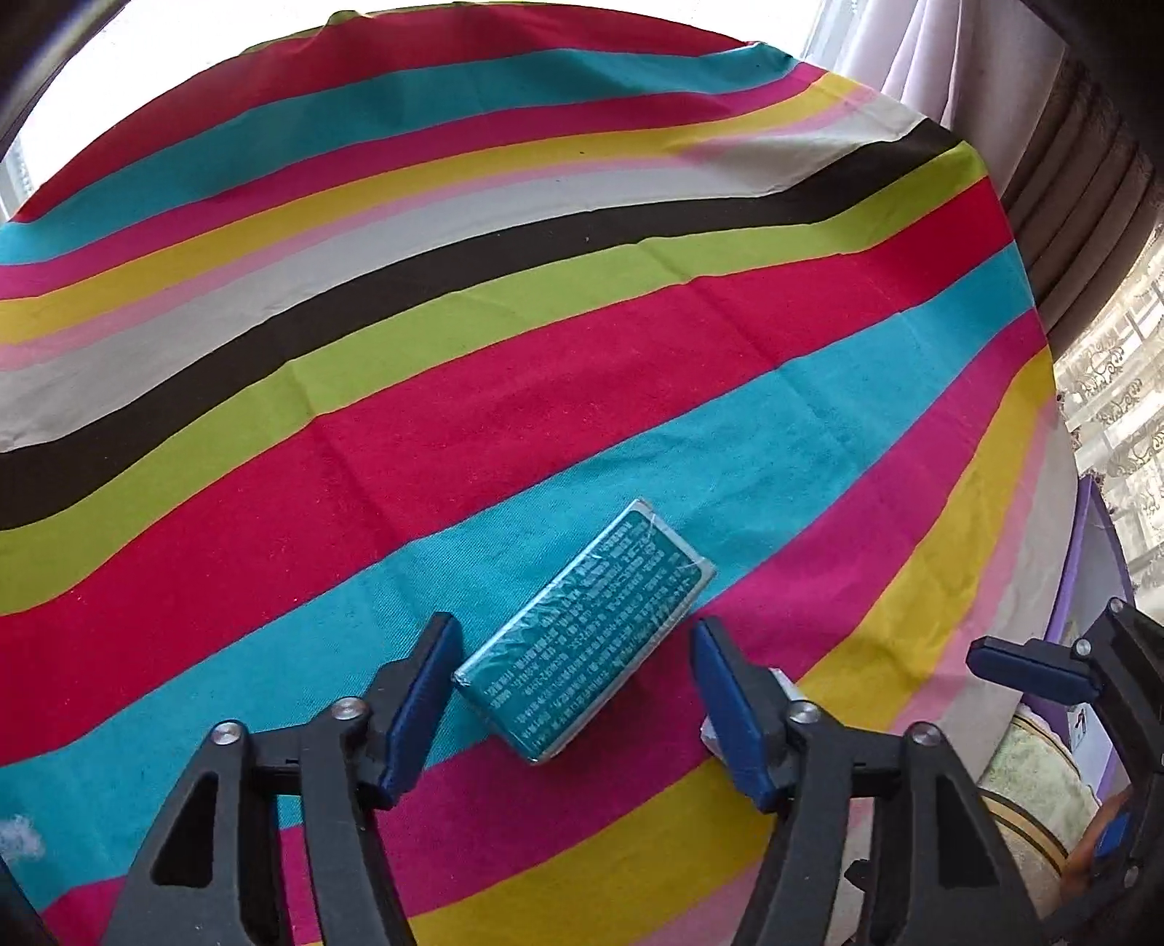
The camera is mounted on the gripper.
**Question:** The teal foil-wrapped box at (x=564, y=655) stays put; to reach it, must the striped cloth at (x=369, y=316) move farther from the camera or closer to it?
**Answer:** closer

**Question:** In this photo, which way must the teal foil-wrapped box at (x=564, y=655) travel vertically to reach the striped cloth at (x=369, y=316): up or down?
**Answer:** up

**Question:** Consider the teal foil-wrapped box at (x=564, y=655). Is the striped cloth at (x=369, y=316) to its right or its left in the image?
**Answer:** left

